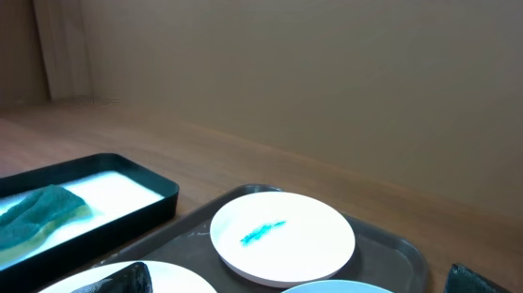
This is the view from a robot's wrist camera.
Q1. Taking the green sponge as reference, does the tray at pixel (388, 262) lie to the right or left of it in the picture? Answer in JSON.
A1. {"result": "right"}

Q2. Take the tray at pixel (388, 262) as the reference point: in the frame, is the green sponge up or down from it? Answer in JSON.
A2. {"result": "up"}

